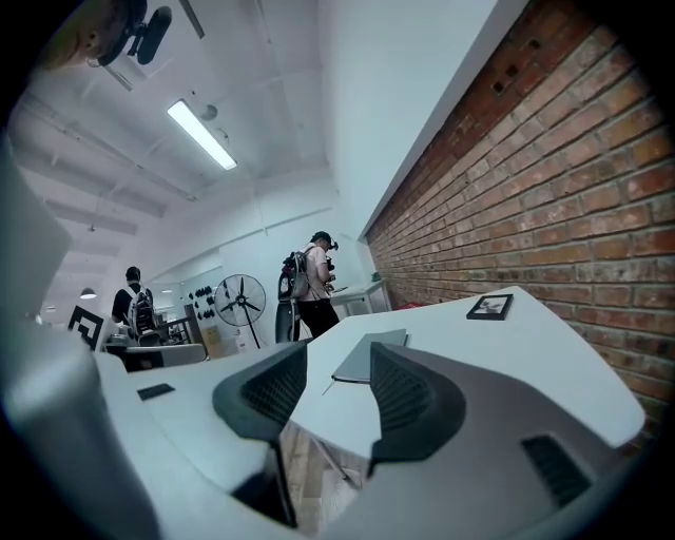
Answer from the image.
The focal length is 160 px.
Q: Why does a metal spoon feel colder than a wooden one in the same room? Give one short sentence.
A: Metal conducts heat away from the hand faster than wood does.
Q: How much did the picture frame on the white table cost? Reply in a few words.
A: Can't tell from the photo.
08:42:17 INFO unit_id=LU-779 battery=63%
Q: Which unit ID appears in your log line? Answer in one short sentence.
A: The unit ID is LU-779.
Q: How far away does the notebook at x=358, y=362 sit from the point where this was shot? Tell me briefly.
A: The camera is 0.36 metres from the notebook at x=358, y=362.
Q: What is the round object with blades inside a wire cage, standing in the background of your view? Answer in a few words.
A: A large standing fan.
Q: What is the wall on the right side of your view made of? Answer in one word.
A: Brick
